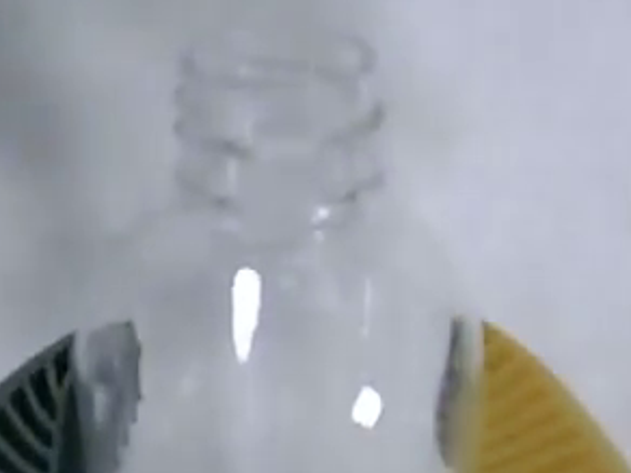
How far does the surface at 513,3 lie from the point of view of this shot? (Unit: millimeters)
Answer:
About 143 mm.
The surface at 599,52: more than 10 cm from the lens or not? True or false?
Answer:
True.
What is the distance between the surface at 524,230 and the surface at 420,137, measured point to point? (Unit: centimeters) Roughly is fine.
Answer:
It's about 2 cm.
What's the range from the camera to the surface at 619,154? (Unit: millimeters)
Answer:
I'd say 151 mm.
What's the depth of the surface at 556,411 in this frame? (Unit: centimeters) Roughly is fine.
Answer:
11 cm.
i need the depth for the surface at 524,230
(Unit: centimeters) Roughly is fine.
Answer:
About 15 cm.
